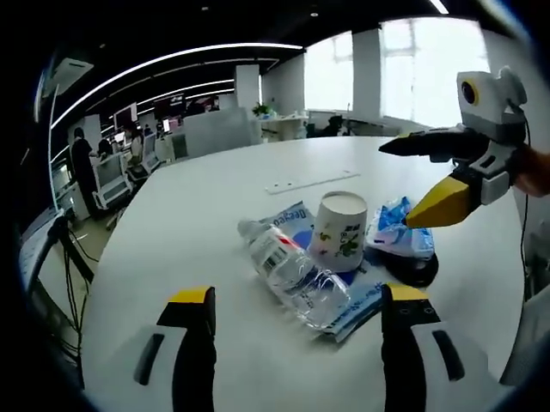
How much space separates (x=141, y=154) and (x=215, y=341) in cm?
278.9

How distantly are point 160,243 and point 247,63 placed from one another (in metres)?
5.924

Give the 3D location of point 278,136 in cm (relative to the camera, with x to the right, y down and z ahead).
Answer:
(-35.9, -187.1, 423.6)

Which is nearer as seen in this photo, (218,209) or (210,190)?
(218,209)

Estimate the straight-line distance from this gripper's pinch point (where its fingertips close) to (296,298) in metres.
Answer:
0.062

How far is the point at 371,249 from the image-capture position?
0.823 feet

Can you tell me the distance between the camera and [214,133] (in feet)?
3.310

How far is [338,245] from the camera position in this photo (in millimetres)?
192

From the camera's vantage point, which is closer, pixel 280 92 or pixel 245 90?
pixel 245 90

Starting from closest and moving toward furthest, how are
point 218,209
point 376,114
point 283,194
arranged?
1. point 218,209
2. point 283,194
3. point 376,114

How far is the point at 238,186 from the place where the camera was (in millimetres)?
464

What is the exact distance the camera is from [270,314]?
0.177 meters

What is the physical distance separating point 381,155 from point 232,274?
769 mm

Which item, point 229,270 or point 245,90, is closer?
point 229,270

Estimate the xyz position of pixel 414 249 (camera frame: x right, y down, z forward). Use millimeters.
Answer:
(154, 48, 189)

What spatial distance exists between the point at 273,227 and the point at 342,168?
423 millimetres

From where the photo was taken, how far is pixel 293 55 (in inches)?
138.54

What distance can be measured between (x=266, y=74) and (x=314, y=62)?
2794 millimetres

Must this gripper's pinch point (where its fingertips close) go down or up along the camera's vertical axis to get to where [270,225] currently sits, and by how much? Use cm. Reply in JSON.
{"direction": "up", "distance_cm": 3.4}

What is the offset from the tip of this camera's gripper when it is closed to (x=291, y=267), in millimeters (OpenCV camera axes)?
(2, 4, 47)

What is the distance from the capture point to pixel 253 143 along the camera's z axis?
1143 mm

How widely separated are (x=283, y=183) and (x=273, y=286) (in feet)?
1.086

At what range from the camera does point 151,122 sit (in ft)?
11.235

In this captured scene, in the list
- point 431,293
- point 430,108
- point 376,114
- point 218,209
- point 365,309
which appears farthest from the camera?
point 376,114

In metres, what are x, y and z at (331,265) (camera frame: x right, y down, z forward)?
(0.046, 0.064, 0.206)

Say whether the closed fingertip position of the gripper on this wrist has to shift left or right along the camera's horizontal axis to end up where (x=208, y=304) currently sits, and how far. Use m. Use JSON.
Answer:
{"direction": "left", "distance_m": 0.046}

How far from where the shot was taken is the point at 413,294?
0.081m
